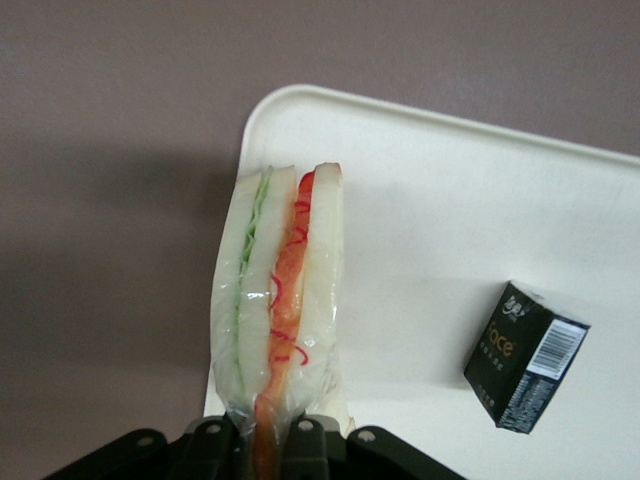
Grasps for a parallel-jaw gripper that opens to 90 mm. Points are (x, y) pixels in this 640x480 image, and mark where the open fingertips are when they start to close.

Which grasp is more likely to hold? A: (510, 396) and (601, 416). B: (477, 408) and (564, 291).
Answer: B

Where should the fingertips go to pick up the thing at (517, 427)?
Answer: [[475, 406], [557, 288]]

